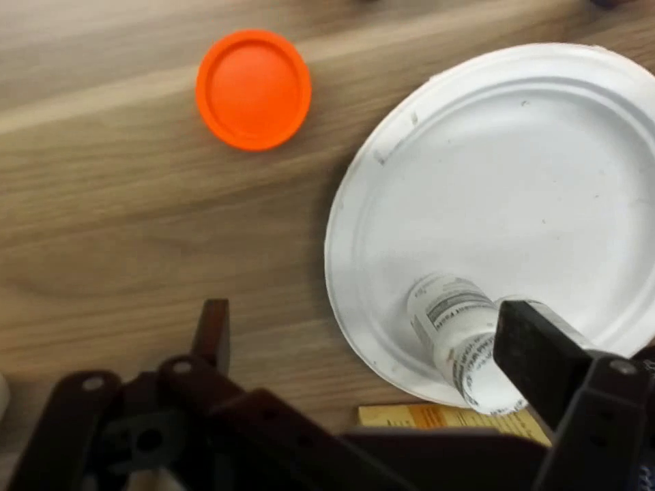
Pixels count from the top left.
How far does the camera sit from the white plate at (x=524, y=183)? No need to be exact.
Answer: 11 in
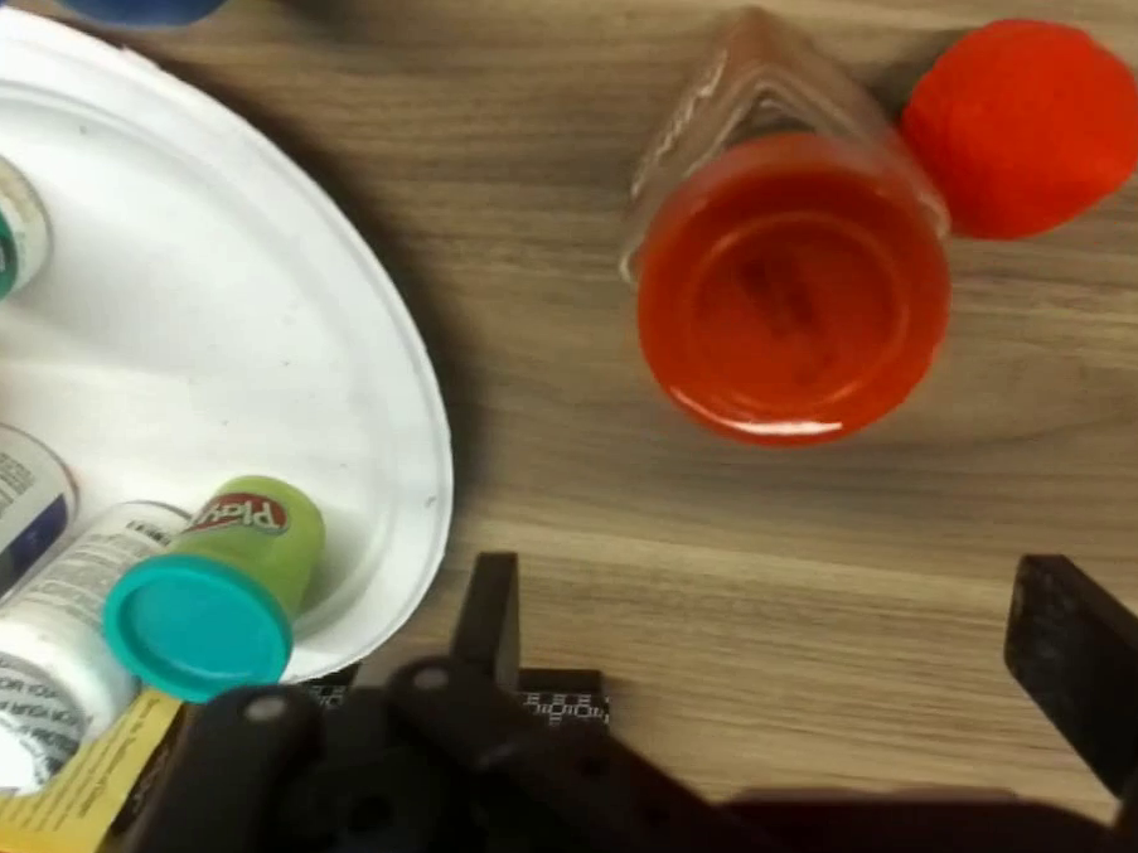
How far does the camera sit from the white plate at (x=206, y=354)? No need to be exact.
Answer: 11 in
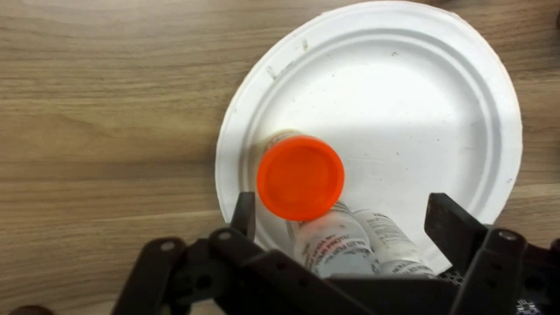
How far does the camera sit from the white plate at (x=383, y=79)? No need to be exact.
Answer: 9 in
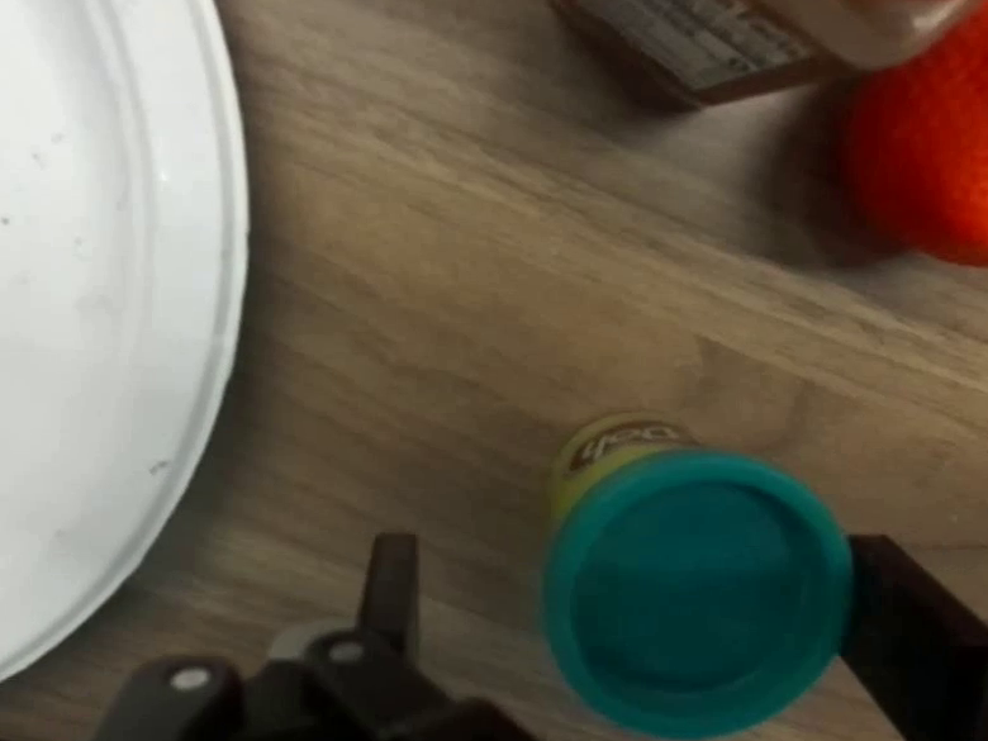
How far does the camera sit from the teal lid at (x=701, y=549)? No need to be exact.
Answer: 6 in
